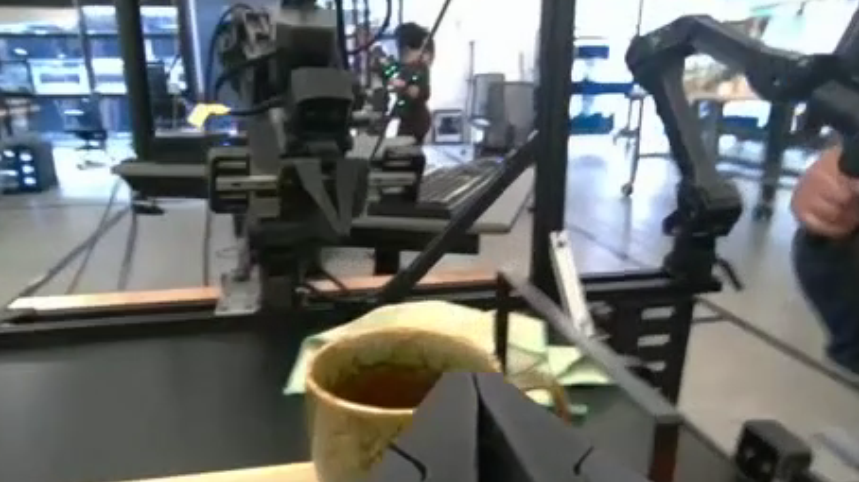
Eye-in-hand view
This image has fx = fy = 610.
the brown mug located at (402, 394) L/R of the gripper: Left
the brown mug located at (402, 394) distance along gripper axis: 0.166 meters
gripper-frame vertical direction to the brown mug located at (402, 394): Down
